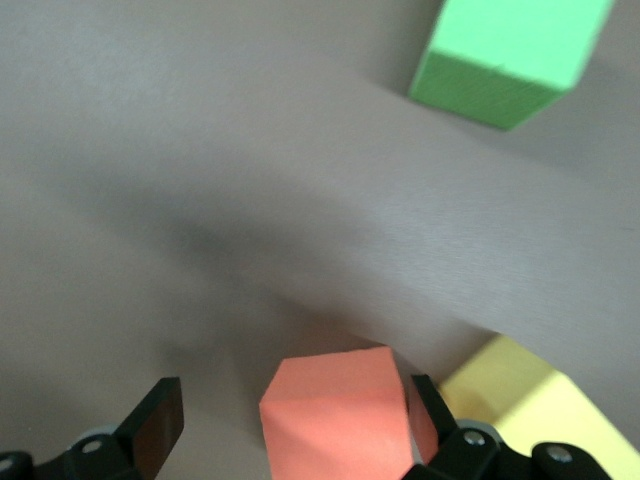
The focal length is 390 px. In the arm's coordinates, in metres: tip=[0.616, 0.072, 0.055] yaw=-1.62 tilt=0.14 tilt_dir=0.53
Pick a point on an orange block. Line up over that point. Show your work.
Orange block: pixel (334, 407)
Where the gripper would land: (309, 347)
Gap right in the image ≈ 0.016 m
Gap up in the image ≈ -0.010 m
Image right, in the arm's axes = (cos(yaw), sin(yaw)) = (cos(-1.62), sin(-1.62)) = (-0.049, -0.999)
Image up, in the arm's axes = (-sin(yaw), cos(yaw)) = (0.999, -0.049)
Move = gap right * image right + gap up * image up = 0.016 * (-0.049, -0.999) + (-0.010) * (0.999, -0.049) = (-0.011, -0.015) m
Goal = tip + move = (0.616, 0.072) + (-0.011, -0.015) = (0.605, 0.057) m
Length of the move = sqrt((-0.011)^2 + (-0.015)^2) = 0.019 m
Lined up before the move (within 0.02 m)? 0.019 < 0.02, so yes
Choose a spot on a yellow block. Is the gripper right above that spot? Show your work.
Yellow block: pixel (507, 389)
Where the gripper would land: (309, 347)
Gap right in the image ≈ 0.090 m
Gap up in the image ≈ -0.006 m
Image right, in the arm's axes = (cos(yaw), sin(yaw)) = (cos(-1.62), sin(-1.62)) = (-0.049, -0.999)
Image up, in the arm's axes = (-sin(yaw), cos(yaw)) = (0.999, -0.049)
Move = gap right * image right + gap up * image up = 0.090 * (-0.049, -0.999) + (-0.006) * (0.999, -0.049) = (-0.010, -0.090) m
Goal = tip + move = (0.616, 0.072) + (-0.010, -0.090) = (0.606, -0.018) m
Length of the move = sqrt((-0.010)^2 + (-0.090)^2) = 0.091 m
Lined up (within 0.02 m)? 0.091 >= 0.02, so no
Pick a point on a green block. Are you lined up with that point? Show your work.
Green block: pixel (501, 59)
Where the gripper would land: (309, 347)
Gap right in the image ≈ 0.086 m
Gap up in the image ≈ 0.132 m
Image right, in the arm's axes = (cos(yaw), sin(yaw)) = (cos(-1.62), sin(-1.62)) = (-0.049, -0.999)
Image up, in the arm's axes = (-sin(yaw), cos(yaw)) = (0.999, -0.049)
Move = gap right * image right + gap up * image up = 0.086 * (-0.049, -0.999) + 0.132 * (0.999, -0.049) = (0.128, -0.092) m
Goal = tip + move = (0.616, 0.072) + (0.128, -0.092) = (0.744, -0.020) m
Length of the move = sqrt(0.128^2 + (-0.092)^2) = 0.158 m
Lined up (within 0.02 m)? 0.158 >= 0.02, so no
